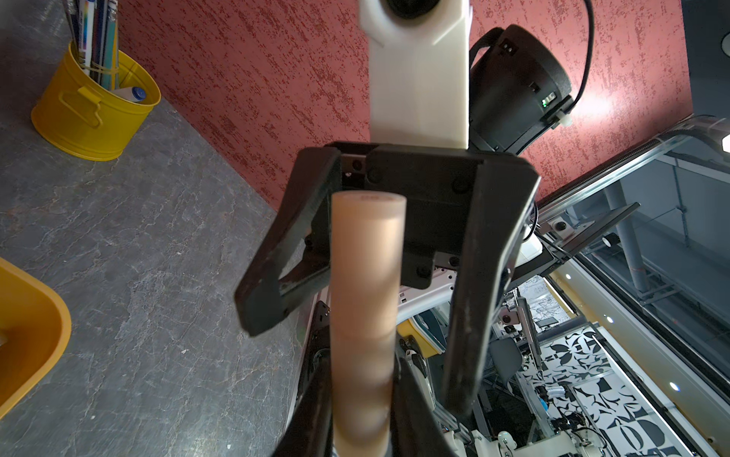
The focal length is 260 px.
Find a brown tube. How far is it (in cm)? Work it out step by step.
Pixel: (363, 359)
Edge pixels: (330, 323), (395, 325)
Apparent size = sqrt((395 - 330)**2 + (325 - 323)**2) = 65 px
Actual size ~ 1.9 cm
Distance from the camera = focal length * actual size / apparent size = 260 * 1.9 / 65 = 7.6 cm
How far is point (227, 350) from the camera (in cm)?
38.4
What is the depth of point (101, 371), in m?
0.266
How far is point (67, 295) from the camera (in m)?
0.274
